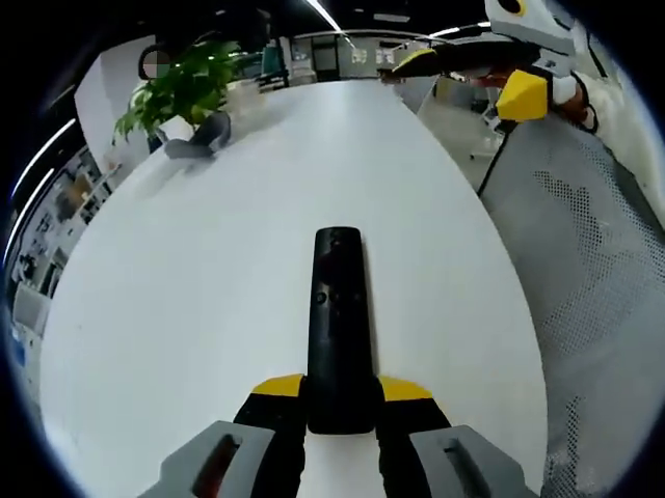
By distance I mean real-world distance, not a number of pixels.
distance pixel x=159, y=204 and pixel x=469, y=165
Reply in plain English. Answer: I'd say 2228 mm.
nearer the camera? pixel x=469, y=165 or pixel x=167, y=217
Reply in plain English. Answer: Should be pixel x=167, y=217.
What's the additional depth of pixel x=159, y=204 compared with pixel x=458, y=297? Reply in plain English. Answer: Around 134 mm deeper.
